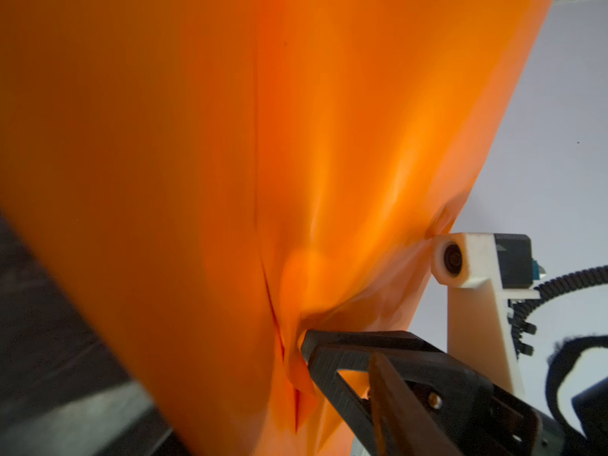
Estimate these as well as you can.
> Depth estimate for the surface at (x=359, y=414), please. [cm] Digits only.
12.3
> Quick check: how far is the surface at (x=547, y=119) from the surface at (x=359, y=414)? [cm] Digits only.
42.9
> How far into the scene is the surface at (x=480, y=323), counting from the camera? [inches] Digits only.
6.0
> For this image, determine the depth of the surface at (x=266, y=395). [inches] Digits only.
4.5
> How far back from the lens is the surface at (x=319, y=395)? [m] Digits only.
0.144
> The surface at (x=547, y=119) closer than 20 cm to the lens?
No
